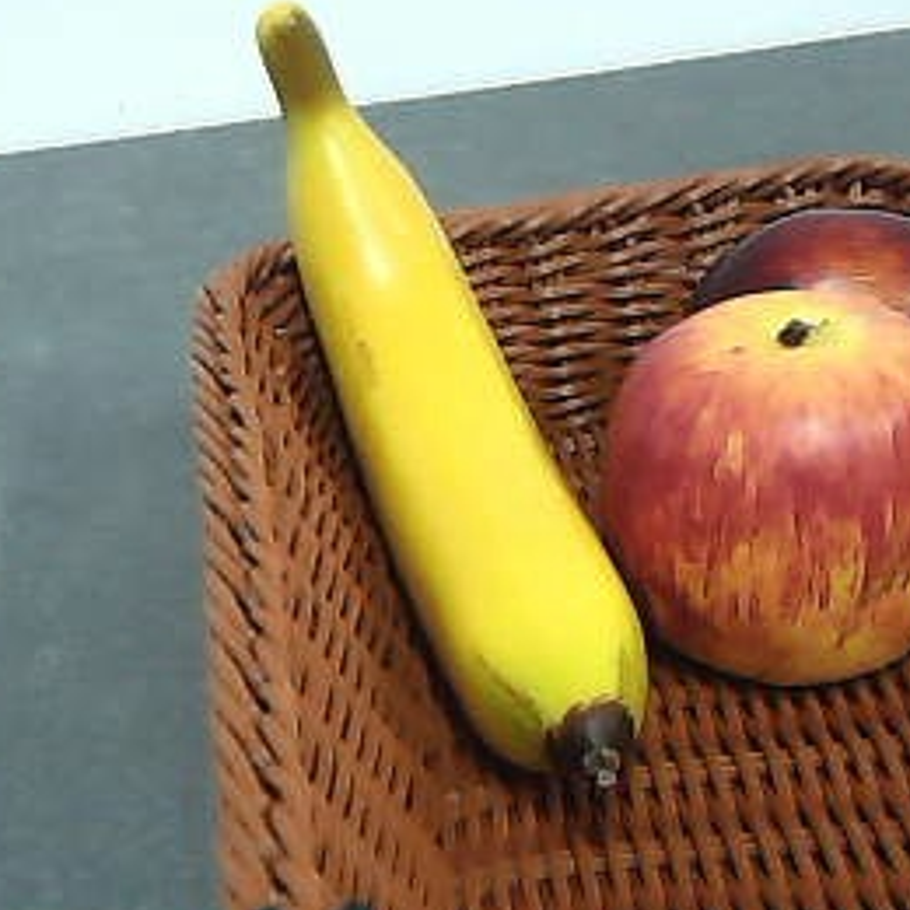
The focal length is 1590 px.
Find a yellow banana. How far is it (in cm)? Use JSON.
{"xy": [523, 607], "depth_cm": 28.0}
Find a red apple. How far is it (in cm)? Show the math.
Position in the image: (789, 481)
Endpoints: (789, 292), (789, 684)
Apparent span = 684 - 292 = 392 px
Physical span ≈ 7.6 cm
Depth = focal length * physical span / apparent span = 1590 * 7.6 / 392 = 30.8 cm
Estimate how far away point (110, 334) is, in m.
0.53
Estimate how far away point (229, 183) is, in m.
0.65
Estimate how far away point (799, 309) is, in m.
0.30
